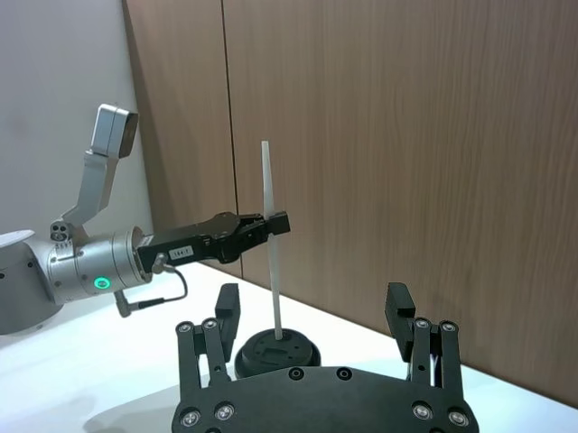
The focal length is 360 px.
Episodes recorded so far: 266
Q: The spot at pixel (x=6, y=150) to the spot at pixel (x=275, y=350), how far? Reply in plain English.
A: That's roughly 699 mm.
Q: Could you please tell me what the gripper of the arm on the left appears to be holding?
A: It appears to be holding a thin, upright white stick.
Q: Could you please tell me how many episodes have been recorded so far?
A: So far, 266 episodes have been recorded.
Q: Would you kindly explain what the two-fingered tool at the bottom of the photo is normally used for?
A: It is a robot gripper, normally used for grasping and moving objects.
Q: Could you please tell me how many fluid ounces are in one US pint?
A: 16 US fluid ounces
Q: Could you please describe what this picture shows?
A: A silver and black robot arm reaches in from the left and grips a thin white stick by a round black base on a white surface, with wood-look panels behind and another black gripper open in the foreground.
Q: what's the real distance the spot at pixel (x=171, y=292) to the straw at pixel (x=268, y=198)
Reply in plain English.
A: 469 mm
